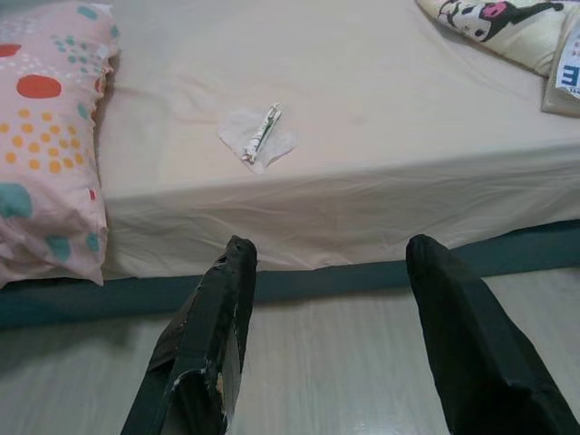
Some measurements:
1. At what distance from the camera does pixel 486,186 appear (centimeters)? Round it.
61 cm or so.
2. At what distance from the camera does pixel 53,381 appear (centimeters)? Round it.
Pixel 53,381 sits about 85 cm away.
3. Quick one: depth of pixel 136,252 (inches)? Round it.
Somewhere near 26 in.
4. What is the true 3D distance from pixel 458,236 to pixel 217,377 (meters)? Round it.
Best guess: 0.70 m.
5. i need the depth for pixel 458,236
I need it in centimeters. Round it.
Its depth is about 69 cm.
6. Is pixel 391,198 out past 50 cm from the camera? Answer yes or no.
yes
